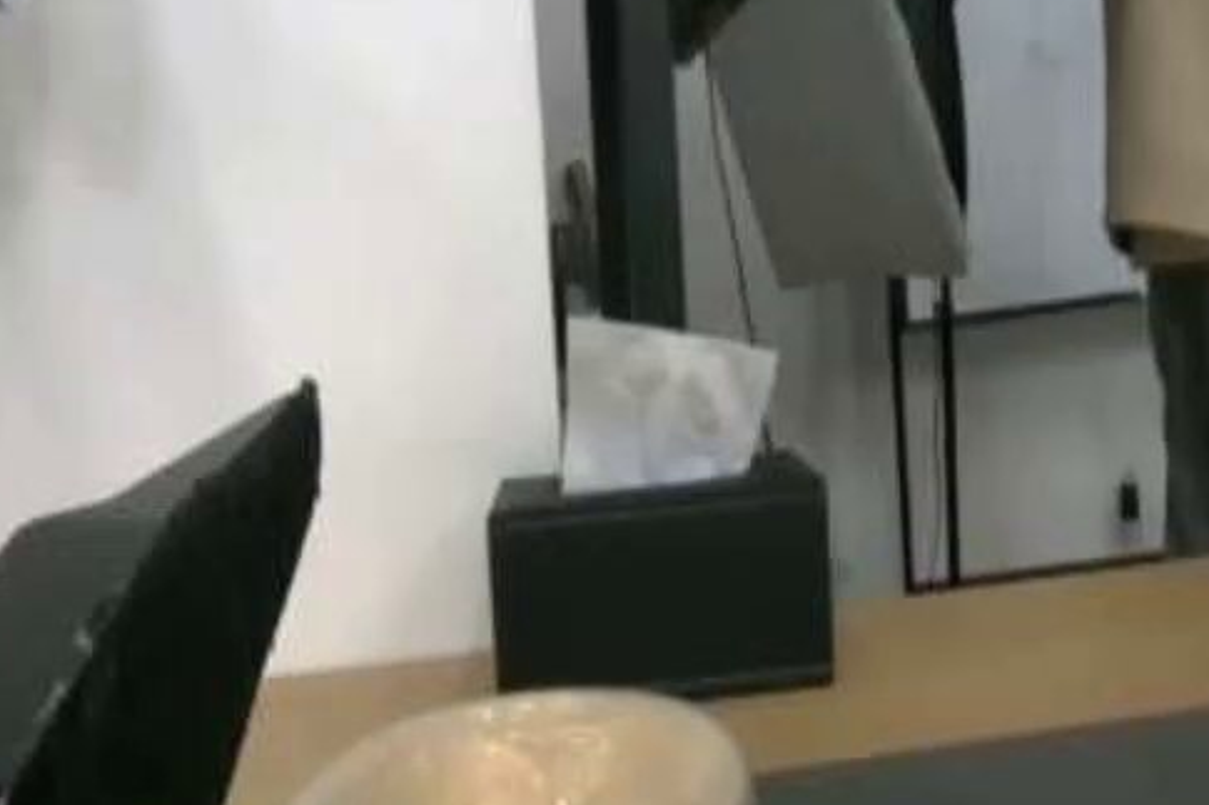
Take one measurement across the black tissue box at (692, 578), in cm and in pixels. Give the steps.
Real span ≈ 19.7 cm
Endpoints: (493, 593), (832, 569)
Apparent span = √((832 − 493)² + (593 − 569)²) = 340 px
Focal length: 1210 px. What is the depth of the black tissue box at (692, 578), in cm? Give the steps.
Depth = focal length × real span / apparent span = 1210 × 19.7 / 340 = 70.1 cm
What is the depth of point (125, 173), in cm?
81.8
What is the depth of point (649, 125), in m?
0.988
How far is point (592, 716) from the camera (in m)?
0.476
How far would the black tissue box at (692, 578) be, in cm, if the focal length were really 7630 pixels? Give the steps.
Depth = focal length × real span / apparent span = 7630 × 19.7 / 340 = 442.1 cm
